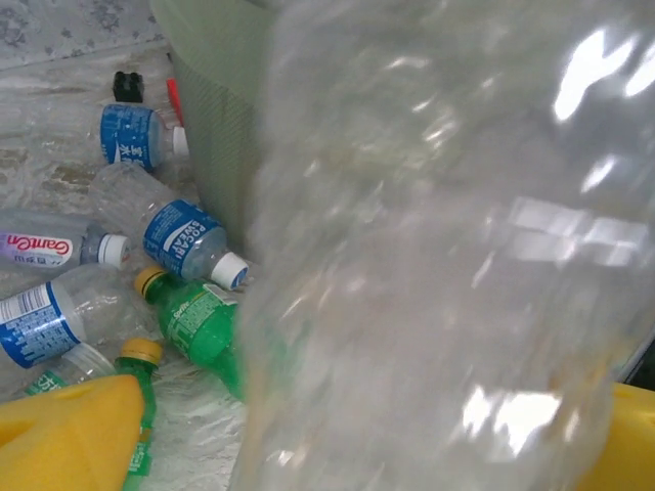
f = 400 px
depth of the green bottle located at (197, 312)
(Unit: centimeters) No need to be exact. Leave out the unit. 32
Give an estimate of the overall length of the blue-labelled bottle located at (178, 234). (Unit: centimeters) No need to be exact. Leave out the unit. 16
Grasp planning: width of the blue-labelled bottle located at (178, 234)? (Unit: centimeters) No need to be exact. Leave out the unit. 6
